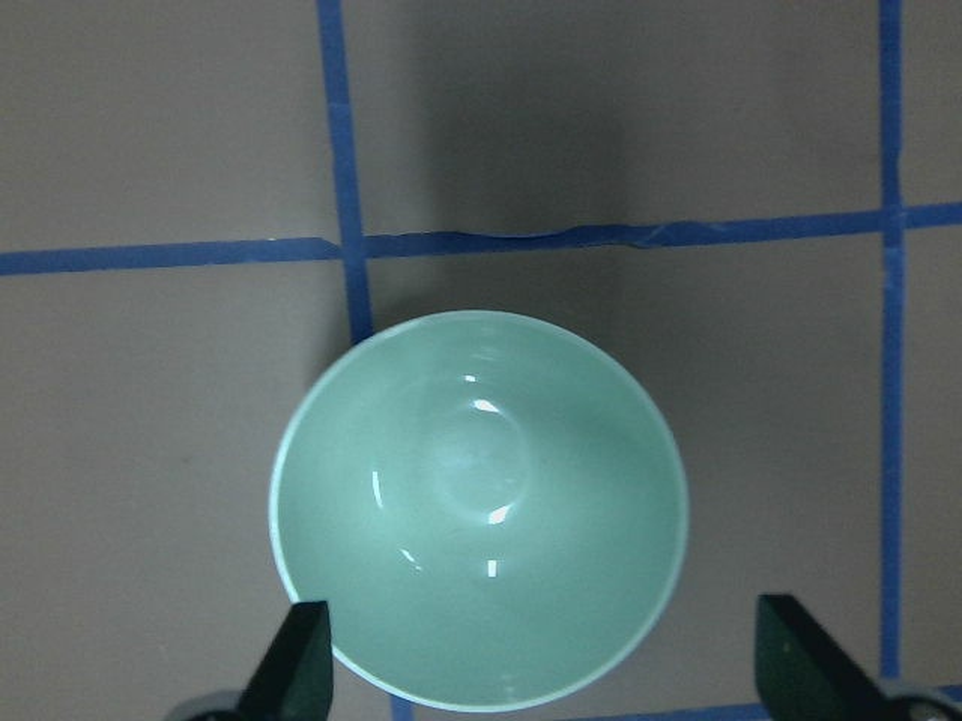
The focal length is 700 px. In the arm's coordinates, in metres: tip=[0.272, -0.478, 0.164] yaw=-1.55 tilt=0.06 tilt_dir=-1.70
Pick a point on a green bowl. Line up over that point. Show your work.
Green bowl: at (478, 491)
Where the gripper would land: (497, 454)
Gap right in the image ~ -0.008 m
Gap up in the image ~ -0.017 m
Image right, in the arm's axes = (cos(yaw), sin(yaw)) = (cos(-1.55), sin(-1.55)) = (0.021, -1.000)
Image up, in the arm's axes = (-sin(yaw), cos(yaw)) = (1.000, 0.021)
Move = gap right * image right + gap up * image up = -0.008 * (0.021, -1.000) + (-0.017) * (1.000, 0.021) = (-0.017, 0.008) m
New position = tip + move = (0.272, -0.478) + (-0.017, 0.008) = (0.255, -0.470) m
Distance to move = sqrt((-0.017)**2 + 0.008**2) = 0.019 m
Lined up before the move (within 0.02 m)? 0.019 < 0.02, so yes
